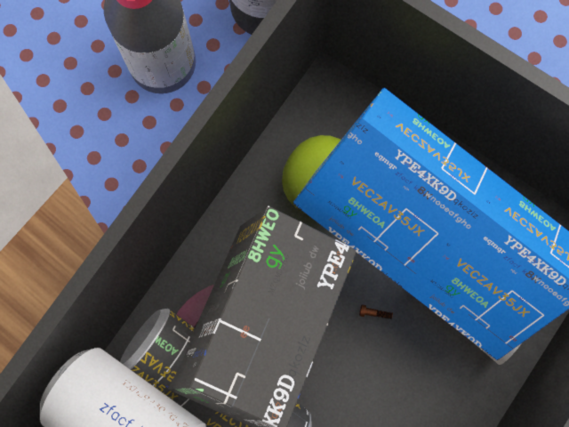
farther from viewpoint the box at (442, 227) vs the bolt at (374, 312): the bolt
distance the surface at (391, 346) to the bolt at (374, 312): 3.0 cm
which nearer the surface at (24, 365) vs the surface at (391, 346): the surface at (24, 365)
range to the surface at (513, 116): 64.3 cm
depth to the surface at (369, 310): 71.3 cm
